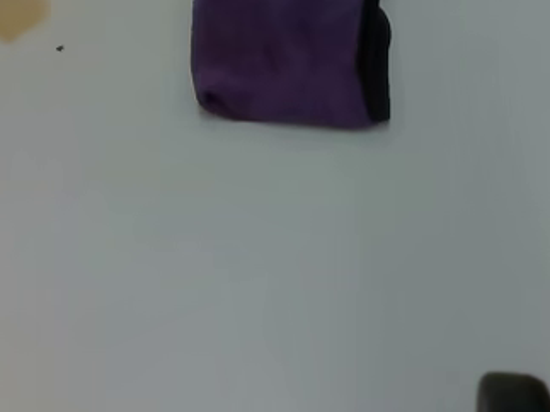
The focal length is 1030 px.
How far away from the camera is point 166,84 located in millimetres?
580

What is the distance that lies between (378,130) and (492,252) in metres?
0.093

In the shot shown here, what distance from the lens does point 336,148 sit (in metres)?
0.559

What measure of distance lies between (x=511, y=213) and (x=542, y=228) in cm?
1.7

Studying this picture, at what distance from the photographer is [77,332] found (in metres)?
0.511

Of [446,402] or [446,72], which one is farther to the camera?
[446,72]

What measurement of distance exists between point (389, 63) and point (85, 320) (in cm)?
22.0

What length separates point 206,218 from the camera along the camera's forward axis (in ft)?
1.770

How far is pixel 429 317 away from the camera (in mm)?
513

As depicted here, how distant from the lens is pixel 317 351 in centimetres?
50.5

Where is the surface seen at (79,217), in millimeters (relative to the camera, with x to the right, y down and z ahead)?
(-101, 6, 541)

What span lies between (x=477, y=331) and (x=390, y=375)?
0.049 meters

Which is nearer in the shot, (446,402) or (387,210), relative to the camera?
(446,402)

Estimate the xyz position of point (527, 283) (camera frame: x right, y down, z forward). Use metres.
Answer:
(0.127, 0.039, 0.521)

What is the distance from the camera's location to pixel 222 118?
568 millimetres

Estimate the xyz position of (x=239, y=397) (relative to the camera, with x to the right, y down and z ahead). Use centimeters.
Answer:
(-1.7, 9.0, 49.5)

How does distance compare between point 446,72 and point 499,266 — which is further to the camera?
point 446,72

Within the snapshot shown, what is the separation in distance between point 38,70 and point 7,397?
0.188 metres

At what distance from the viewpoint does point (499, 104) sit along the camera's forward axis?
0.572m

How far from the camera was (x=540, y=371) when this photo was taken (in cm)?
49.9

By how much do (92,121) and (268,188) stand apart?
0.104 m
